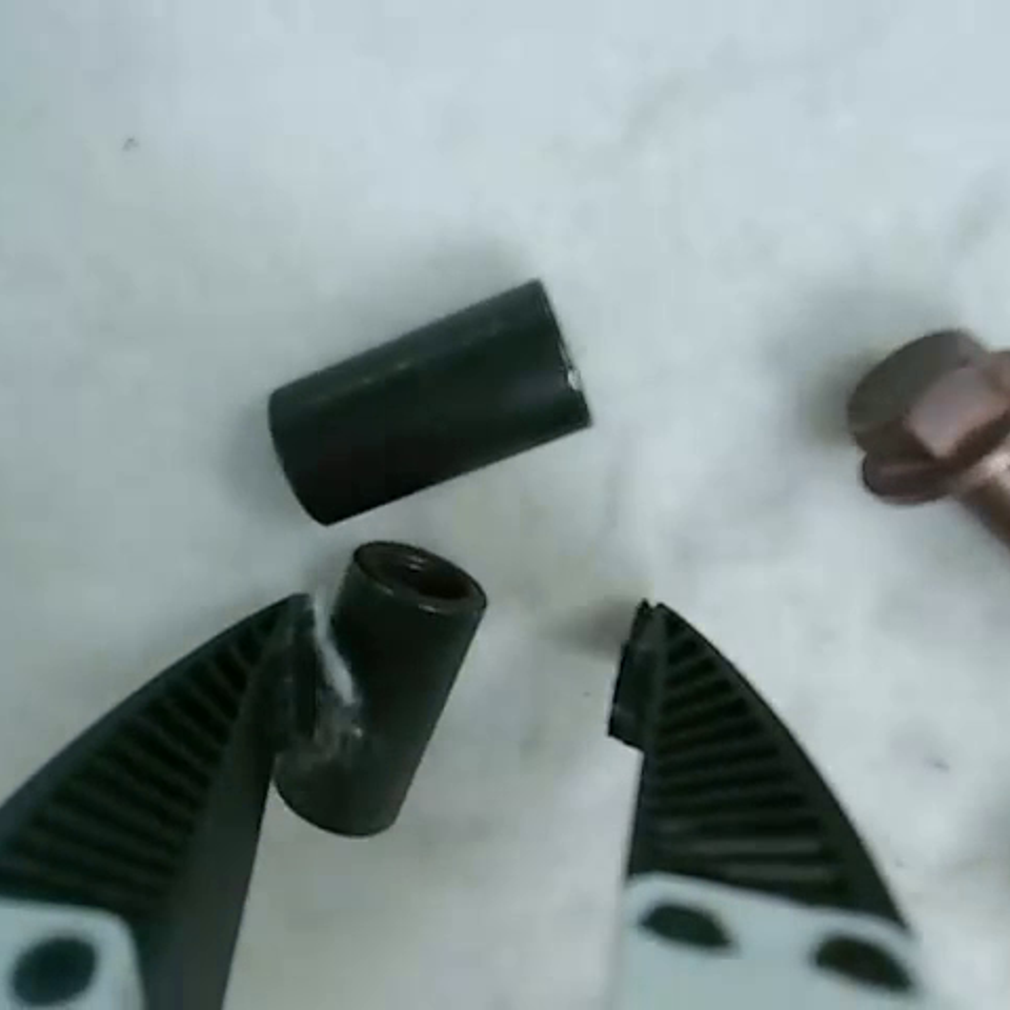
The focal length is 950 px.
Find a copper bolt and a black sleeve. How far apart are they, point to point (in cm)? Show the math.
Copper bolt: at (937, 417), depth: about 11.9 cm
Black sleeve: at (381, 684), depth: about 12.7 cm
Difference across the image: about 7.8 cm
Depth difference = 12.7 - 11.9 = 0.8 cm
Straight-line distance = sqrt(difference across the image^2 + depth difference^2) = sqrt(7.8^2 + 0.8^2) = 7.8 cm
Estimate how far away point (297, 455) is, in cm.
13.1
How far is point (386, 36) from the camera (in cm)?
12.9
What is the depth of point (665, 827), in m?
0.089
